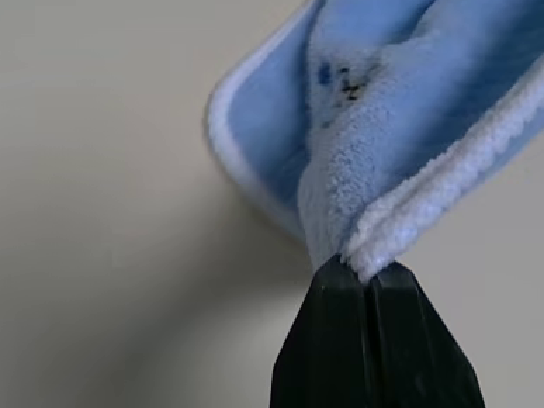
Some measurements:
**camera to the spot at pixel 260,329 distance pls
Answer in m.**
Its depth is about 0.227 meters.

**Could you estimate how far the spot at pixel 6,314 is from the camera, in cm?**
Around 21.2 centimeters.

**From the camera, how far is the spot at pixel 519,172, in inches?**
It's 11.1 inches away.

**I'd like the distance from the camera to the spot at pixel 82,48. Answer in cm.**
Maybe 25.6 centimeters.

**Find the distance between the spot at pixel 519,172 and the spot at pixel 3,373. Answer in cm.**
It comes to 25.2 centimeters.

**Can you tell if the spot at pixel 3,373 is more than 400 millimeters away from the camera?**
No.

